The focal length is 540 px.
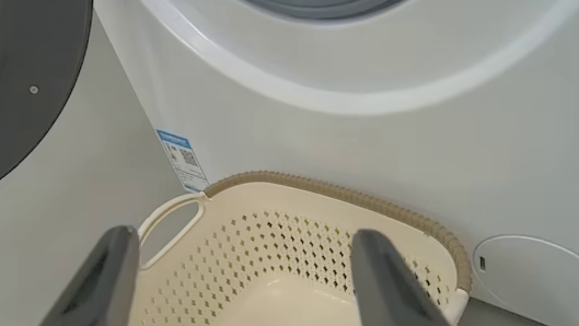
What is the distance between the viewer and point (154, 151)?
0.84 meters

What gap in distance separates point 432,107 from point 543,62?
8.1 cm

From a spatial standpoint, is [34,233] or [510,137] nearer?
[510,137]

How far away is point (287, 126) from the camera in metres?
0.49

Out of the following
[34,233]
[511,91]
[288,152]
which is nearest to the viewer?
[511,91]

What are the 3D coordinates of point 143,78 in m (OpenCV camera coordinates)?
(-0.167, -0.098, 0.597)

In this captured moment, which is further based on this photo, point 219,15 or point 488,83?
point 219,15

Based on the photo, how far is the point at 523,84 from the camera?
0.33m

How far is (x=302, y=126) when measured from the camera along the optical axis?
0.48m

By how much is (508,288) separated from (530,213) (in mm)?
95

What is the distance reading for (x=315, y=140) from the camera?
483mm

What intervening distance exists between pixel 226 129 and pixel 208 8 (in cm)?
13.5

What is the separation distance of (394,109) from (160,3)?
25.2 centimetres

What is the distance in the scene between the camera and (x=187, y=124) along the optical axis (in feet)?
1.99

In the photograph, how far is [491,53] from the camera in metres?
0.34

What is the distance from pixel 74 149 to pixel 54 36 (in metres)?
0.48

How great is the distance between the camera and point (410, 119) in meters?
0.40

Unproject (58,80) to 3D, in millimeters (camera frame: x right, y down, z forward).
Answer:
(-219, -78, 483)

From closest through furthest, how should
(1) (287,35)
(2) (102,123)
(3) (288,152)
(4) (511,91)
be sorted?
(4) (511,91) → (1) (287,35) → (3) (288,152) → (2) (102,123)

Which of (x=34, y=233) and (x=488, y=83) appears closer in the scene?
(x=488, y=83)

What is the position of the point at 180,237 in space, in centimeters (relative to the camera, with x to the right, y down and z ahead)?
(-10.8, 7.4, 52.0)

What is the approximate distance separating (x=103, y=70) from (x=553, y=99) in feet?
3.21

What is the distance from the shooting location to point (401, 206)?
0.47m
